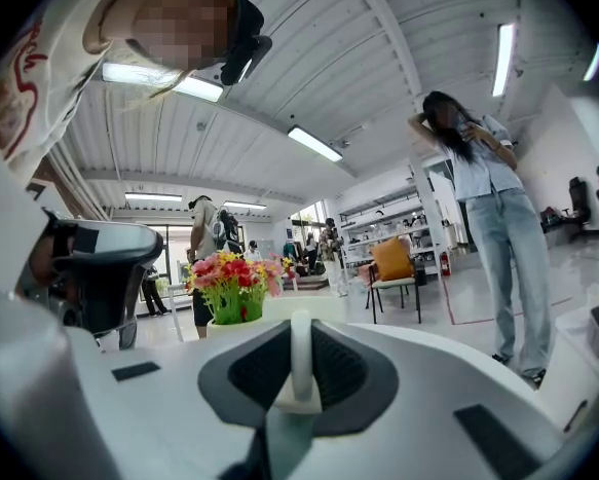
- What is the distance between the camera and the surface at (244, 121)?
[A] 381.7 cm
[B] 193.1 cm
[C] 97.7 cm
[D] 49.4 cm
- [B] 193.1 cm
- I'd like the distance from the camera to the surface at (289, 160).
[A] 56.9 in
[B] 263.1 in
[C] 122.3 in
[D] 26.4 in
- [C] 122.3 in
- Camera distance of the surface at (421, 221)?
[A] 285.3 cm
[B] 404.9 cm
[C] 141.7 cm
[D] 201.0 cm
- [A] 285.3 cm
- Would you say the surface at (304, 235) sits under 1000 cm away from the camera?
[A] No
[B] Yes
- [B] Yes
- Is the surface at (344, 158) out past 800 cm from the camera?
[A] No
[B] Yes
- [A] No
